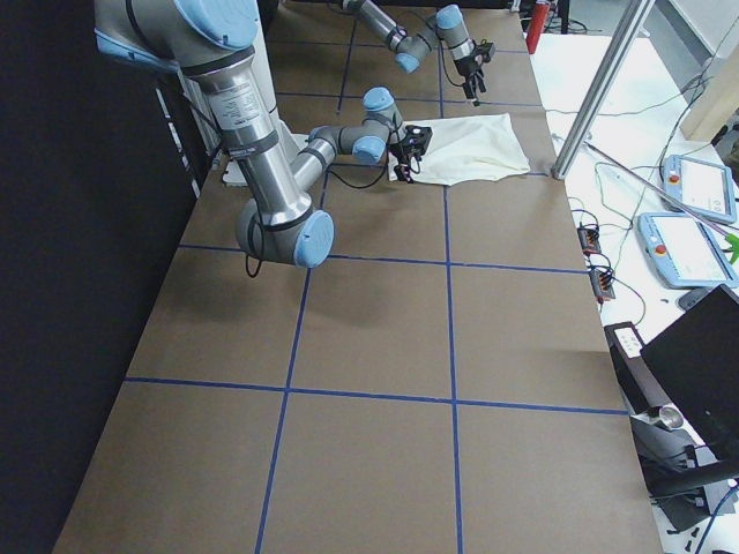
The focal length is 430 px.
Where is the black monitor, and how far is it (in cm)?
(698, 356), 86.0 cm
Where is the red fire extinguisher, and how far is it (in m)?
(539, 20), 1.974 m
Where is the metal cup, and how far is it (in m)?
(672, 417), 1.063 m
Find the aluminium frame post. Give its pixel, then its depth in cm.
(595, 99), 118.9 cm
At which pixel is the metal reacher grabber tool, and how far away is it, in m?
(731, 247), 1.329 m
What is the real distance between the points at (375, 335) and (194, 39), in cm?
75.2
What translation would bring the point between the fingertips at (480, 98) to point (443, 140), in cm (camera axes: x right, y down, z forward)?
-13.4, 15.1, -0.4
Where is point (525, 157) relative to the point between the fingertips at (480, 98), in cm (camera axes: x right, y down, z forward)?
14.1, 22.8, -5.9
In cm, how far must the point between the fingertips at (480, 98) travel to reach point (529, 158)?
28.2
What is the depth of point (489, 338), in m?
1.098
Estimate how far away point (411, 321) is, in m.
1.128
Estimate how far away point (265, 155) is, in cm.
72.6
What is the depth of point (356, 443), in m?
0.951
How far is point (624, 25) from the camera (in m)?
1.047
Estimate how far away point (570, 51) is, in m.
2.122
